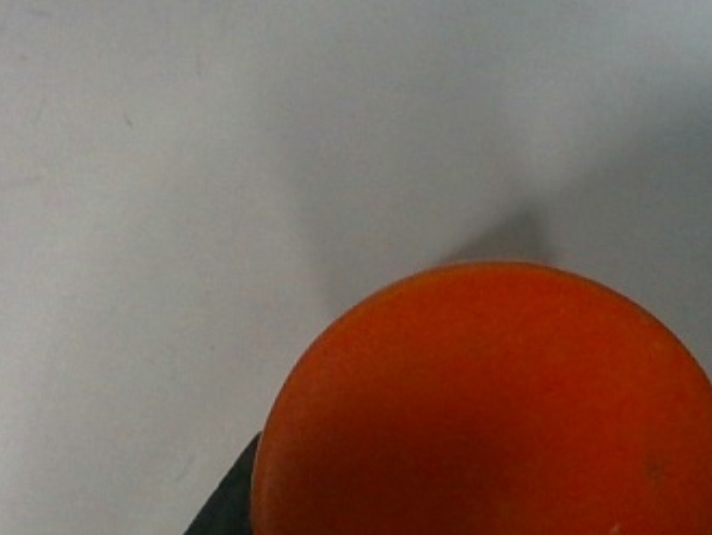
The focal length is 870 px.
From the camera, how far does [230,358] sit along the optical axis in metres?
0.174

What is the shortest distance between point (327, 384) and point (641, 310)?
30mm

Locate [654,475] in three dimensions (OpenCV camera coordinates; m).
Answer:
(0.026, 0.018, 0.075)

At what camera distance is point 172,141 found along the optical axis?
175mm

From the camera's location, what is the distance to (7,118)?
0.591 ft

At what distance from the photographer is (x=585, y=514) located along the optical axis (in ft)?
0.243

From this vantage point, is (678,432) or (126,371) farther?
(126,371)

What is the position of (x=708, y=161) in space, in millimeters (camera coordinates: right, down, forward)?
(67, -20, 162)

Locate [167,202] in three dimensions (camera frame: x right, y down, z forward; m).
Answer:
(-0.038, -0.013, 0.175)

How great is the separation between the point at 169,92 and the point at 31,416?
73 mm

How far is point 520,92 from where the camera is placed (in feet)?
0.547

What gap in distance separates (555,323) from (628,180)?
0.095 metres

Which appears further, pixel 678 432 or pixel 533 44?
pixel 533 44

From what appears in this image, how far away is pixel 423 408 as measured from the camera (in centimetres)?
7.7

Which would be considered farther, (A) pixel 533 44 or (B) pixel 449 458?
(A) pixel 533 44

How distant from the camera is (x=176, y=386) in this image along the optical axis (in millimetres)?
176

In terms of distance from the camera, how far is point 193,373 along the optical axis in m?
0.175

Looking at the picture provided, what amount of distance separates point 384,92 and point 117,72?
0.055m

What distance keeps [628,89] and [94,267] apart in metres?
0.112

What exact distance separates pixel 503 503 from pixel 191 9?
0.131m

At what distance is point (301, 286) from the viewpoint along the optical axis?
6.79 inches
